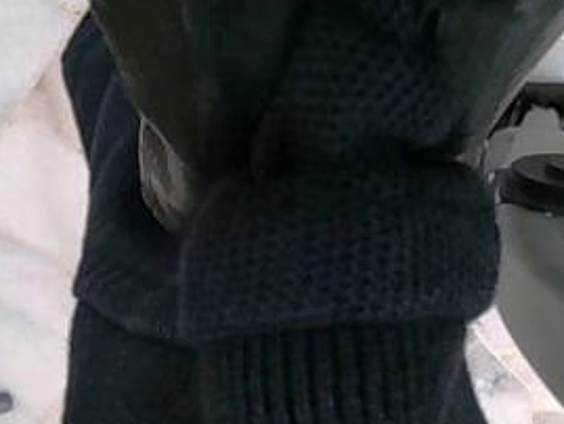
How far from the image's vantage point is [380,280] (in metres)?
0.060

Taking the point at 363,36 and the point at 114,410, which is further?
the point at 114,410

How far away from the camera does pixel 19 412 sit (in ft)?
3.227

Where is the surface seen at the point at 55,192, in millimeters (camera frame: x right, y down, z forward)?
(-240, -20, 871)

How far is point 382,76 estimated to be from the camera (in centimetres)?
6.2

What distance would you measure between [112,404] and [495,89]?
0.055 m

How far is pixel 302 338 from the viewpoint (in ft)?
0.201

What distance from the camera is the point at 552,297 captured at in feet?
1.199

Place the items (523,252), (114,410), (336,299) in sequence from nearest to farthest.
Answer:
(336,299) → (114,410) → (523,252)

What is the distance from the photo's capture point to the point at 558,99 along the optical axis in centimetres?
76.8

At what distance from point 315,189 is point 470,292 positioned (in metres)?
0.014

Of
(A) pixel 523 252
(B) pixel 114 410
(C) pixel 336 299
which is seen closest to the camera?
(C) pixel 336 299

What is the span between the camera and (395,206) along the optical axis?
0.202 ft

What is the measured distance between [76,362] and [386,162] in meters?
0.059

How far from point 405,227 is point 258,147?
14 mm

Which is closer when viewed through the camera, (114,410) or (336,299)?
(336,299)

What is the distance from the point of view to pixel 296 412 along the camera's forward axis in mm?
61

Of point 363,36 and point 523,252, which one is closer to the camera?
point 363,36

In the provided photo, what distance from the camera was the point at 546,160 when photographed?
1.556ft

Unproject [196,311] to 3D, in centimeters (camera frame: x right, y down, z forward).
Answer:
(-0.7, 0.8, 6.7)

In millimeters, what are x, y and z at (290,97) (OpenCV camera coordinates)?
(1, -8, 63)
